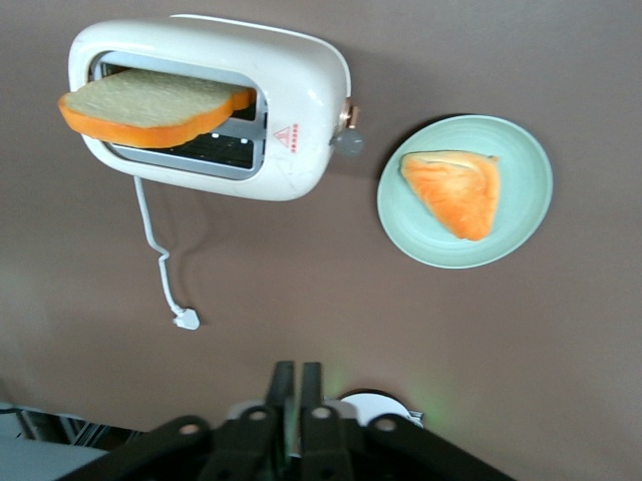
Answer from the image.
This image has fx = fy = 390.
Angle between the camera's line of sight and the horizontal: 59°
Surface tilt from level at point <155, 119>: 81°
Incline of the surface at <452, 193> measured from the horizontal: 11°
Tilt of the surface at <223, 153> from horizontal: 9°
